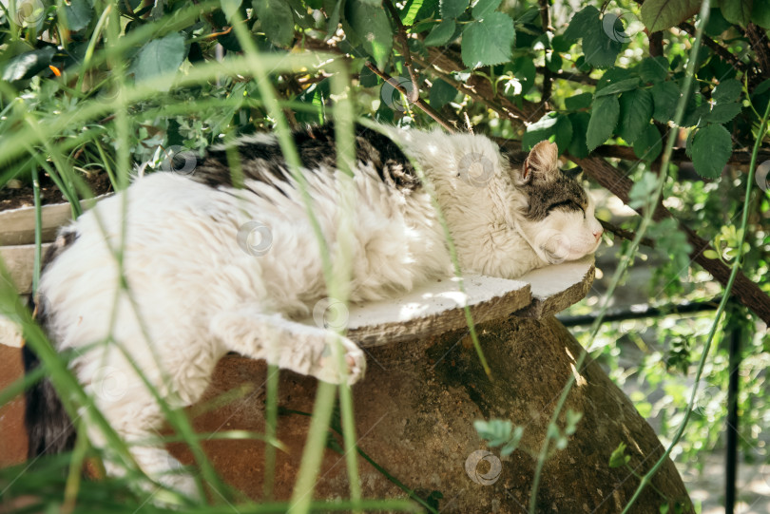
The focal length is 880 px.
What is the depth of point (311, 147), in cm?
80.7
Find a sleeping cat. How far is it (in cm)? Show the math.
Pixel: (272, 263)
Endpoints: (25, 353), (557, 163)
Apparent size = √((557 − 25)² + (353 − 163)²) = 565 px
Actual size ≈ 45.3 cm
Depth = focal length × actual size ÷ apparent size = 880 × 45.3 ÷ 565 = 70.6 cm
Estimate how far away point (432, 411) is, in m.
0.757
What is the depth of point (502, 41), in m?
0.699
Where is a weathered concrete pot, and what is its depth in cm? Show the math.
Pixel: (444, 434)
Endpoints: (197, 419), (657, 438)
Apparent size = √((657 − 197)² + (438 − 419)²) = 460 px
Actual size ≈ 40.3 cm
Depth = focal length × actual size ÷ apparent size = 880 × 40.3 ÷ 460 = 77.1 cm
